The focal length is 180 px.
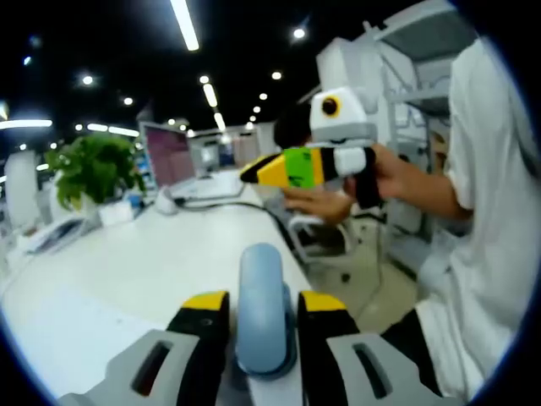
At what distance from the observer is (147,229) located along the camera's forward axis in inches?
11.35

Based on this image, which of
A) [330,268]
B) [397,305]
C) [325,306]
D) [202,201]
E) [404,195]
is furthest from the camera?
[330,268]

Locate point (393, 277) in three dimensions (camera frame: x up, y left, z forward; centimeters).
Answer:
(-54.4, -100.2, 113.5)

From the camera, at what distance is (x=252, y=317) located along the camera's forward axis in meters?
0.066

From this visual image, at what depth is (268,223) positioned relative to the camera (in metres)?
0.276

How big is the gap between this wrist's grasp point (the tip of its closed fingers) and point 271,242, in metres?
0.094

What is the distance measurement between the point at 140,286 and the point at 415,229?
200.0cm

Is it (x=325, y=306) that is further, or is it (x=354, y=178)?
(x=354, y=178)

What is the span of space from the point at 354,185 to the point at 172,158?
614 mm

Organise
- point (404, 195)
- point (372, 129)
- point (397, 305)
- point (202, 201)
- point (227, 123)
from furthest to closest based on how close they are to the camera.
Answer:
point (227, 123), point (397, 305), point (202, 201), point (404, 195), point (372, 129)

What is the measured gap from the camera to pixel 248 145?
20.027ft

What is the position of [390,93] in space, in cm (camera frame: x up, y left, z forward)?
(83.7, -86.5, 87.2)

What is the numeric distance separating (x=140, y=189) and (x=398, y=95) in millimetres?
1540

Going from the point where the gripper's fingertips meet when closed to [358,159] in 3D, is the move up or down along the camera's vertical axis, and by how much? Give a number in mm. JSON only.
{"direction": "up", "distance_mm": 95}

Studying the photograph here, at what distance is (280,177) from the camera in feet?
0.381

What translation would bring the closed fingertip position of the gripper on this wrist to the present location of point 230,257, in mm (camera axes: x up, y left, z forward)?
(-1, 40, 64)

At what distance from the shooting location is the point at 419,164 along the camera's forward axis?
4.082 feet

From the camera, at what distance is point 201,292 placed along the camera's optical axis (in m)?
0.135

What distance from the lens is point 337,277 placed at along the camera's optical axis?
1323 mm

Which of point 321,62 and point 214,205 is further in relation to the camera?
point 321,62

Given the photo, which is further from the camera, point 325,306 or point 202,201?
point 202,201

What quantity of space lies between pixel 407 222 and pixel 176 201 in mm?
1934

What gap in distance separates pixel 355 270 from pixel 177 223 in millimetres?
1469

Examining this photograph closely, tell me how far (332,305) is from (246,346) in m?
0.052

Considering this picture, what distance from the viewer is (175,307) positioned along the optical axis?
0.375 feet

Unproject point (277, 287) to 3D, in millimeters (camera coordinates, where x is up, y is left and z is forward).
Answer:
(-34, -4, 74)

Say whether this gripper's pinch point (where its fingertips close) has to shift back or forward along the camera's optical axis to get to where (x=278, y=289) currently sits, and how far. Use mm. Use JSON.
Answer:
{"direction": "back", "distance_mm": 51}
